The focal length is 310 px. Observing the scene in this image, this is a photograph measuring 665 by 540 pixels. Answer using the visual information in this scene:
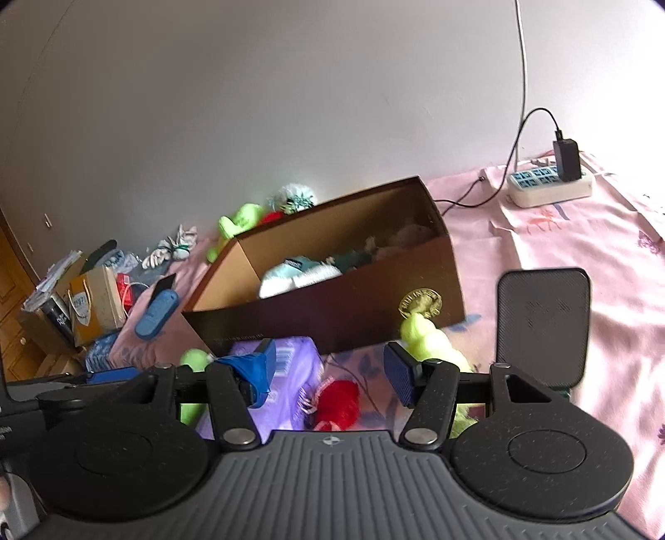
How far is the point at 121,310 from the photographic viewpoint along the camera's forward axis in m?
0.74

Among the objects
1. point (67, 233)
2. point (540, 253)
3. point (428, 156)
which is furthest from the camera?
point (67, 233)

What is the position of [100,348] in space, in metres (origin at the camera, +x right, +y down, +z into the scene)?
(-0.675, 0.228, 0.696)

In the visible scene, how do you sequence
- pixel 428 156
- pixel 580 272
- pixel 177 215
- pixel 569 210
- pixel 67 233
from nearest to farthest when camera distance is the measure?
1. pixel 580 272
2. pixel 569 210
3. pixel 428 156
4. pixel 177 215
5. pixel 67 233

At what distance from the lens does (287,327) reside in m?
0.33

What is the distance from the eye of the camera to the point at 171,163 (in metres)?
0.82

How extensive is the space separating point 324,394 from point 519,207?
442 mm

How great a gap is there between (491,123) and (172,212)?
97.2cm

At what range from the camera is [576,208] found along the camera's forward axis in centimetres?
38.7

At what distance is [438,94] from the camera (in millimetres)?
577

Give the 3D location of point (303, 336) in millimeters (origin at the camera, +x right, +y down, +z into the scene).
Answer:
(-32, 73, 338)

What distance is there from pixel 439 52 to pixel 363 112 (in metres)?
0.23

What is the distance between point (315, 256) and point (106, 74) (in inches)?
37.80

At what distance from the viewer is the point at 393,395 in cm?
28.3

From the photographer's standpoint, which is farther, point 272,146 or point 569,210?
point 272,146

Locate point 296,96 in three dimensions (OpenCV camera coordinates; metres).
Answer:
(-0.084, -0.412, 0.647)

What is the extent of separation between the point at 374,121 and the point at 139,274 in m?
0.84

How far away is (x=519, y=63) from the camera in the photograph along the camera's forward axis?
1.561 feet

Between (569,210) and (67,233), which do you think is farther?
(67,233)

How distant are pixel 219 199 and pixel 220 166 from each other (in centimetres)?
10.5

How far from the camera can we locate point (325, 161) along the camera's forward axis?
0.73 meters

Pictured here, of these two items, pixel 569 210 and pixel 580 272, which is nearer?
pixel 580 272

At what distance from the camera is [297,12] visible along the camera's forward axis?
1.698 ft
